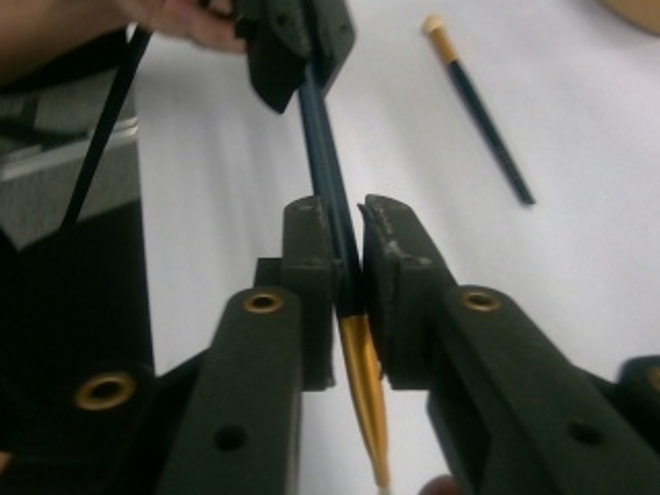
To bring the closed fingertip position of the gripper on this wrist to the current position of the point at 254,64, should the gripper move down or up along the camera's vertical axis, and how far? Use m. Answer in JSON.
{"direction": "up", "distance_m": 0.080}

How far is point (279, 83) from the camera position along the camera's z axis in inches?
6.93

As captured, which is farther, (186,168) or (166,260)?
(186,168)

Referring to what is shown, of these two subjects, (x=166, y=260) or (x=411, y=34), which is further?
(x=411, y=34)

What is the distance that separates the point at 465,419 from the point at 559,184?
19.7cm

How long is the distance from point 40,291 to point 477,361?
332 millimetres

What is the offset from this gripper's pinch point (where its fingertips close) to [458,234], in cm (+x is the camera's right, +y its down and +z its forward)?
(5.8, -1.3, 10.9)

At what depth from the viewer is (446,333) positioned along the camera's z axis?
0.072 m

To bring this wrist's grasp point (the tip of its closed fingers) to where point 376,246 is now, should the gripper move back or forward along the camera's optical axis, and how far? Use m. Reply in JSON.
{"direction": "back", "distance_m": 0.019}

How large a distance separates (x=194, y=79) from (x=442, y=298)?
10.94 inches

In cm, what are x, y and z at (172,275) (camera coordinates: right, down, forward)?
(-7.9, 1.4, 22.2)

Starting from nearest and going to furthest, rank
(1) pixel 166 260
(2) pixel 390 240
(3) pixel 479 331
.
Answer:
(3) pixel 479 331
(2) pixel 390 240
(1) pixel 166 260

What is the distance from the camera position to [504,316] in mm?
71

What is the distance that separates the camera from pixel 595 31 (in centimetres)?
28.5

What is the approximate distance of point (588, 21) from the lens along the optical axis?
0.290 m

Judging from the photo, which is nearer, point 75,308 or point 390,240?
point 390,240

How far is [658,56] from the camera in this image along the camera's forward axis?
268 mm

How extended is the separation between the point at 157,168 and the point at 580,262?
229mm

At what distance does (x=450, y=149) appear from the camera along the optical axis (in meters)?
0.249

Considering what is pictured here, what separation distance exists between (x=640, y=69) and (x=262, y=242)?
0.240m

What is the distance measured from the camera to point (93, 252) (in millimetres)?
332

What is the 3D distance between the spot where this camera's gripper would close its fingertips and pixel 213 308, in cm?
11.7

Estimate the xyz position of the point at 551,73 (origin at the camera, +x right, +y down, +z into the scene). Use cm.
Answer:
(13.2, -10.4, 27.1)

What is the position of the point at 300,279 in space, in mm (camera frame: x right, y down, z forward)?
(-5, 6, 81)

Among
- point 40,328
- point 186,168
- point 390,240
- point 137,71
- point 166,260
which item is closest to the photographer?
point 390,240

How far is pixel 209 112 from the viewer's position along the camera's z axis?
28.1cm

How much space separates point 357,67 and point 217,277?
0.167 metres
